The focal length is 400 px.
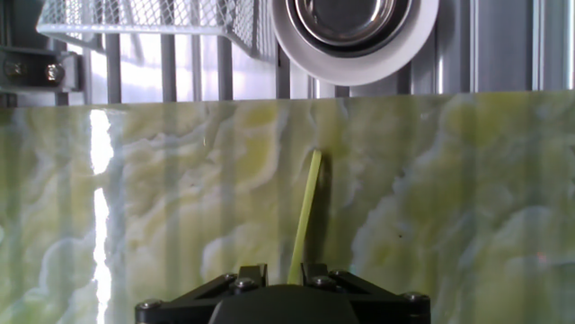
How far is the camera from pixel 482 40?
25.7cm

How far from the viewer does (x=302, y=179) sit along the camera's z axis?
271 millimetres

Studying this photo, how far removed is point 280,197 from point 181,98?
0.096 m

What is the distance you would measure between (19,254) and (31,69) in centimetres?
13.4

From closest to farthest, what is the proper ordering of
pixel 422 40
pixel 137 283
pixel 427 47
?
pixel 422 40, pixel 427 47, pixel 137 283

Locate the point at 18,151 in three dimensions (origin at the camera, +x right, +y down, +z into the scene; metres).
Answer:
(-0.194, -0.005, 0.291)

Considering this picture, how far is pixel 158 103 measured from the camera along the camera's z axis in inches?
10.95

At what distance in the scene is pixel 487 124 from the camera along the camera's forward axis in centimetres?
25.7

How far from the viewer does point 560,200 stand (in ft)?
0.836

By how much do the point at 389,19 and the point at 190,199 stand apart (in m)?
0.173

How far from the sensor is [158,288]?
0.935ft

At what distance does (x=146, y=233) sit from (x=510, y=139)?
0.815 ft

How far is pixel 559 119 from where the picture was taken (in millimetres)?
253

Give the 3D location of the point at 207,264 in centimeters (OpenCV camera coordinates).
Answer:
(-5.7, 7.3, 28.0)

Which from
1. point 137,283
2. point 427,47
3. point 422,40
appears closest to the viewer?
point 422,40

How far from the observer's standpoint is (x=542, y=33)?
254 mm

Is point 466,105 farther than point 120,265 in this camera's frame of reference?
No

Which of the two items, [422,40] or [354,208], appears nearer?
[422,40]

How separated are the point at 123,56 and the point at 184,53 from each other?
4.3 centimetres

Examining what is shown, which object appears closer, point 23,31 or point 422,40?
point 422,40

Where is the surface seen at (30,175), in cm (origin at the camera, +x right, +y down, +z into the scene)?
(-18.5, 1.3, 29.1)

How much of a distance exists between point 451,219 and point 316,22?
151 mm

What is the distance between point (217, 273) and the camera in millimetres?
280
